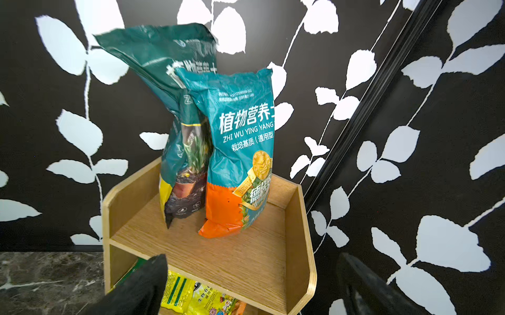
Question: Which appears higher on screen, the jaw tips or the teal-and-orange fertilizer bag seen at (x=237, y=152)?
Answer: the teal-and-orange fertilizer bag seen at (x=237, y=152)

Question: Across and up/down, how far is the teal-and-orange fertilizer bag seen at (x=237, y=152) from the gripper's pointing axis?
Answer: left: 2.3 cm; down: 3.0 cm

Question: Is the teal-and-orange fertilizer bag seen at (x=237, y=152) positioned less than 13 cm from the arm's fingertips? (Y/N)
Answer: N

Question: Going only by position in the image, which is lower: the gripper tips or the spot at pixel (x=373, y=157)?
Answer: the gripper tips

